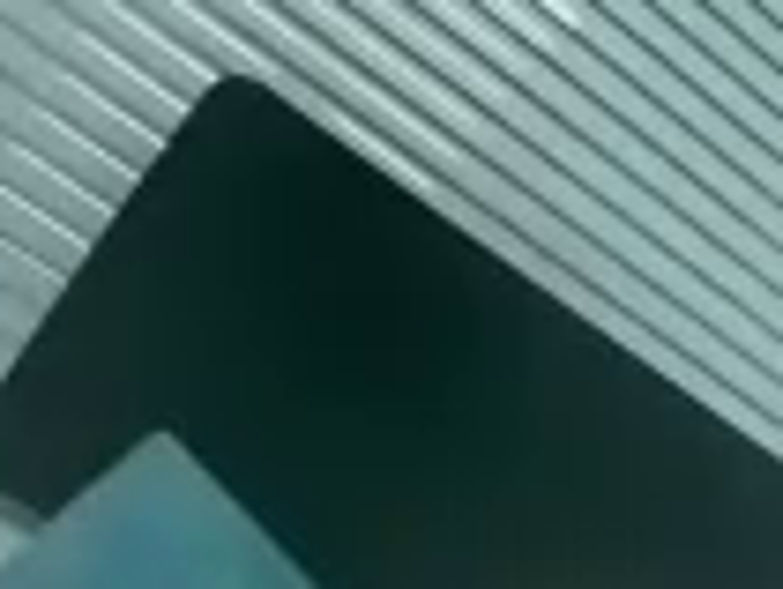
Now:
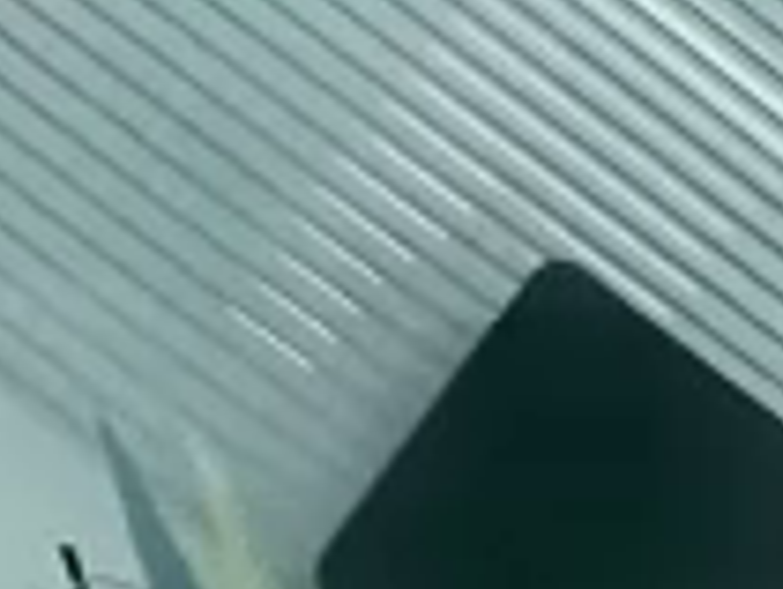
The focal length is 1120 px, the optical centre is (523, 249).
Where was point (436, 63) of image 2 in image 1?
out of view
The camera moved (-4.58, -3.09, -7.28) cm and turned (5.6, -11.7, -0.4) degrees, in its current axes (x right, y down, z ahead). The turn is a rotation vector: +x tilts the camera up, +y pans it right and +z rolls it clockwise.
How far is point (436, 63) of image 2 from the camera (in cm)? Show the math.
In image 1: out of view, so can't triangulate
Estimated depth ≈ 67.4 cm
